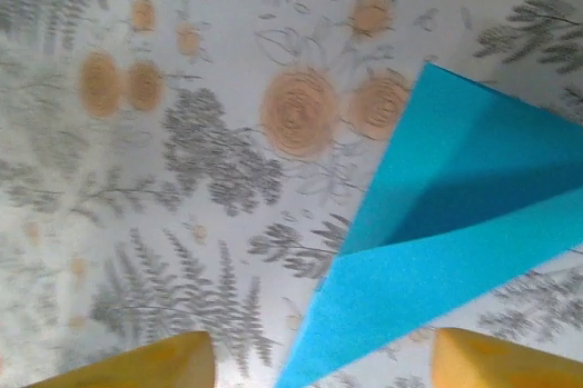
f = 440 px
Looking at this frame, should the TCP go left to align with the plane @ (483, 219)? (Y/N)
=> N
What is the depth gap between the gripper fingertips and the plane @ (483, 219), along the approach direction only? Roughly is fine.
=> Approximately 0.06 m
